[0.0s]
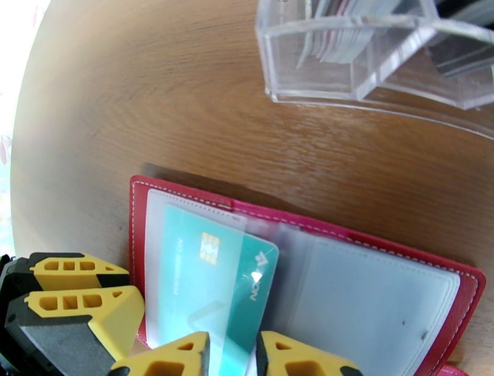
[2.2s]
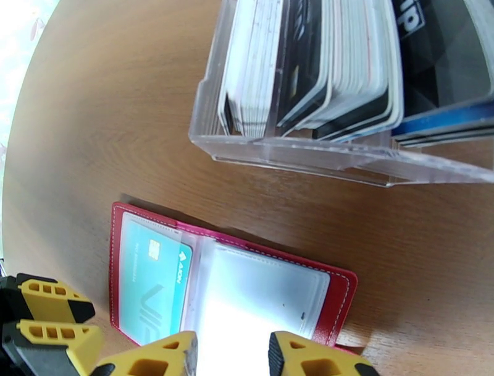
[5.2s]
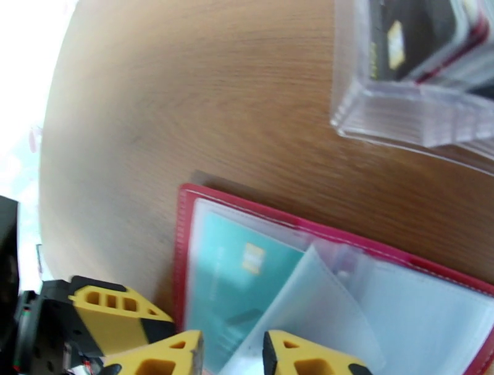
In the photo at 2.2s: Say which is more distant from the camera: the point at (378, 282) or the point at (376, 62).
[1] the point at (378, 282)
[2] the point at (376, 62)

1

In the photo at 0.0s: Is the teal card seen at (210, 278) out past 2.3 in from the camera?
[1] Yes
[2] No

1

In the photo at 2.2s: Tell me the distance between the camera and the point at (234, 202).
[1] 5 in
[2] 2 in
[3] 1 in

1

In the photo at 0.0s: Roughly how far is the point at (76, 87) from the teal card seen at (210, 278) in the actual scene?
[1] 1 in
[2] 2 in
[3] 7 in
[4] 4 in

3

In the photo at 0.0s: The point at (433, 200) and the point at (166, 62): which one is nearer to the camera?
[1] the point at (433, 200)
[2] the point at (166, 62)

1

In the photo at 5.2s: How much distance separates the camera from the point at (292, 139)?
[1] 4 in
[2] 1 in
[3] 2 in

1

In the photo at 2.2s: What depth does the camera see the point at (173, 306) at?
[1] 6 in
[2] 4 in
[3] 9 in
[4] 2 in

1

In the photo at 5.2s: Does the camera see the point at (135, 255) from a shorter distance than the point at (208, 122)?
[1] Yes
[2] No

2

